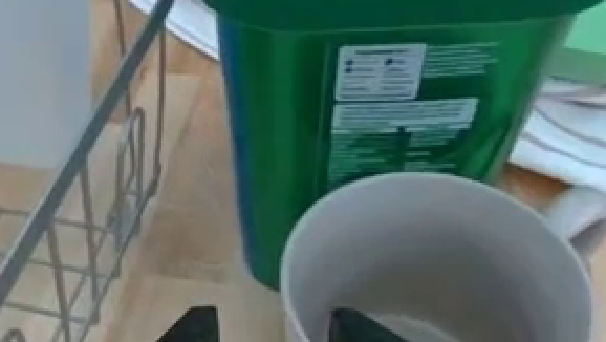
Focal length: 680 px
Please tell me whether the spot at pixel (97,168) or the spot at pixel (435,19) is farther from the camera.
The spot at pixel (97,168)
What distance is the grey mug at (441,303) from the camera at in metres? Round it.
Approx. 0.31 m
